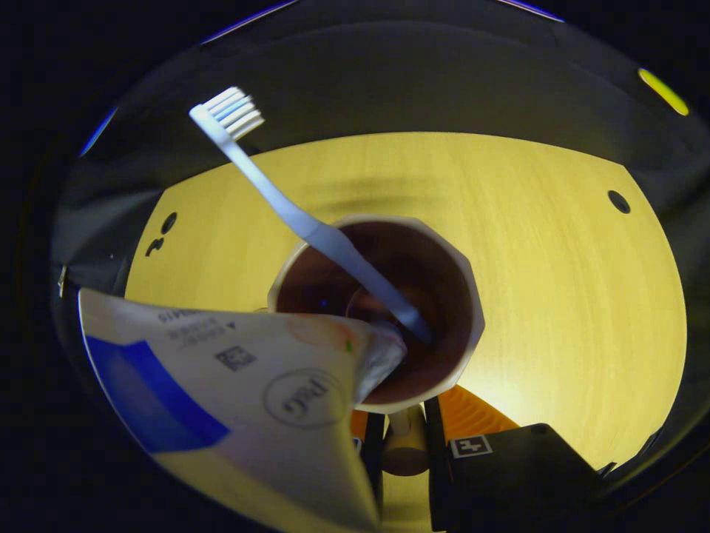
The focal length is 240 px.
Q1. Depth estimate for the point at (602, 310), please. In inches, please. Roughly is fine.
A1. 6 in

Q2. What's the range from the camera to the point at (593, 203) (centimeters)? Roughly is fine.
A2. 19 cm

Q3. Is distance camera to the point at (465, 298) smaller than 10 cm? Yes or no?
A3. yes

